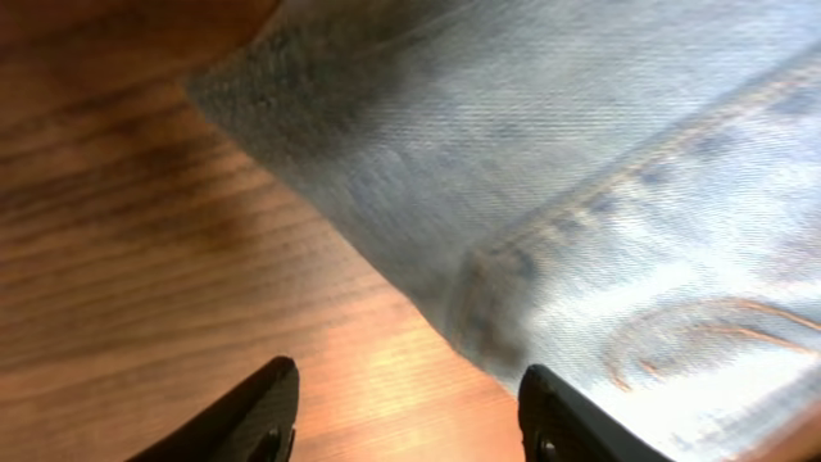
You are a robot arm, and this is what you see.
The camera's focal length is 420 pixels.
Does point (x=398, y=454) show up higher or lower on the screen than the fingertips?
Lower

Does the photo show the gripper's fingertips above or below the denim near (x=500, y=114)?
Below

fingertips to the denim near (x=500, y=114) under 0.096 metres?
Yes

